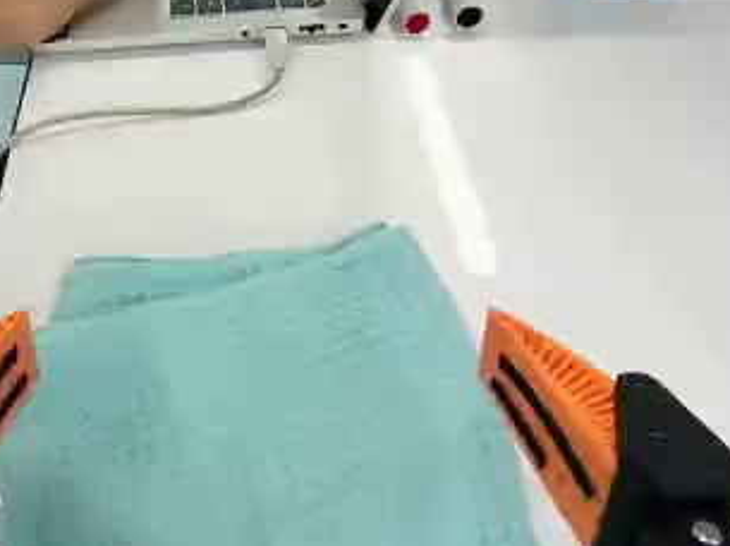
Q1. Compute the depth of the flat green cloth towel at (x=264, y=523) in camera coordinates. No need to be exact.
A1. Approximately 203 millimetres.

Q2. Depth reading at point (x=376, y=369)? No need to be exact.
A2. Approximately 242 millimetres.

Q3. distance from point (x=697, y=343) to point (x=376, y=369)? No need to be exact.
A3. Approximately 146 millimetres.

